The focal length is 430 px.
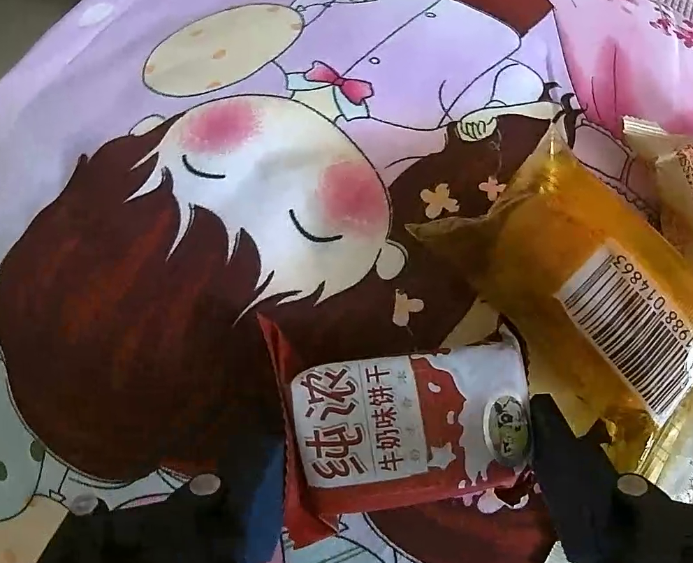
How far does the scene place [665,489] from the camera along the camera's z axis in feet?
0.31

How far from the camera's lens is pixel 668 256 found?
0.09 m

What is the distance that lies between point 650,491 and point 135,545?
0.10 meters

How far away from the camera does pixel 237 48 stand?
0.503ft

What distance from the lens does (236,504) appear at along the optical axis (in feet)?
0.24

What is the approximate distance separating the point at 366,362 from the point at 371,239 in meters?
0.05

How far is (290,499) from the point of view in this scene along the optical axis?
0.10m

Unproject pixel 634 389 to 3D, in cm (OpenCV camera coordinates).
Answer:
(7.1, 2.7, 8.7)

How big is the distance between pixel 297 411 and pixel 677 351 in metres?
0.10

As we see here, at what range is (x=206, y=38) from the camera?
15.6cm

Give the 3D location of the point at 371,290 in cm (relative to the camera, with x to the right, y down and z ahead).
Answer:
(0.8, 0.3, 13.4)

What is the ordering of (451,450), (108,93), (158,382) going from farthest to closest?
(108,93) > (158,382) > (451,450)

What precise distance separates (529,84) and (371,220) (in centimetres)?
9.5

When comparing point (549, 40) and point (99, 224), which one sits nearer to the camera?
point (99, 224)

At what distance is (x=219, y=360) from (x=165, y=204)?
5.6cm

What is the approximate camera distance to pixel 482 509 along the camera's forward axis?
0.11m

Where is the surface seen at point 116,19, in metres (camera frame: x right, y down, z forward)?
(-0.124, -0.132, 0.167)

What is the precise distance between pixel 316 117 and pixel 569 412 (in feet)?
0.44

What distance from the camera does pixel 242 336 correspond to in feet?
0.41

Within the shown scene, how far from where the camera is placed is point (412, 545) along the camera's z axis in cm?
10.7

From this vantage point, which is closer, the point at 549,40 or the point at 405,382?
the point at 405,382

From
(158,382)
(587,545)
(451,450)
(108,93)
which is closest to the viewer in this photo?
(587,545)

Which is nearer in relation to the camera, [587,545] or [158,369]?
[587,545]
